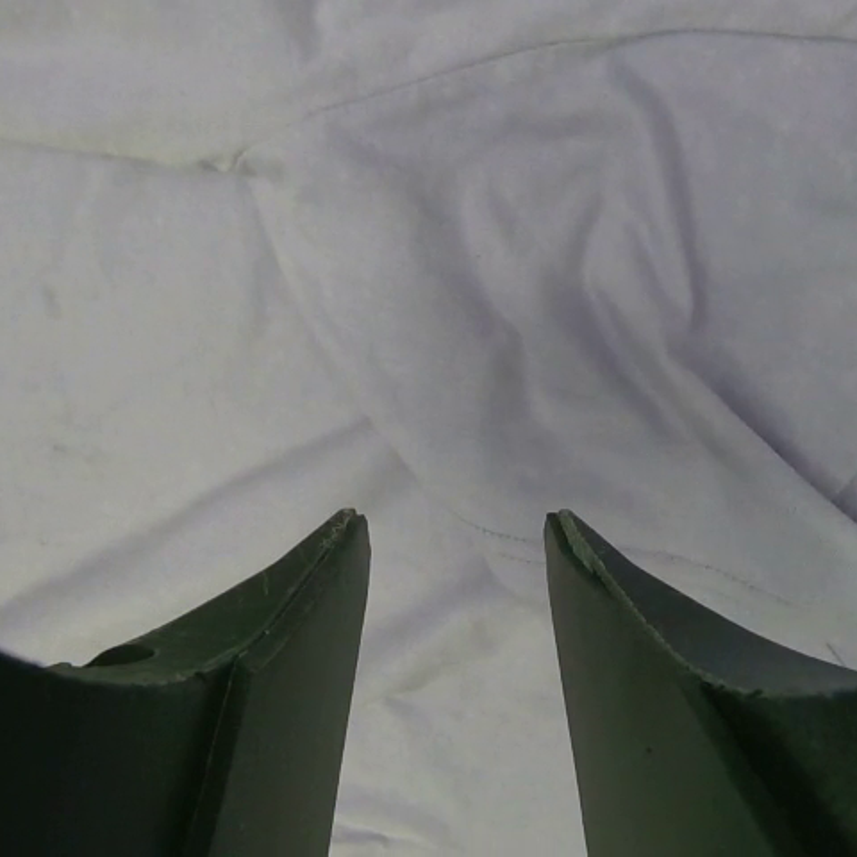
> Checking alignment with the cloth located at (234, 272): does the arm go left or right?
That's left.
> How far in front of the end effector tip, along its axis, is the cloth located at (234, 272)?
About 4 in.
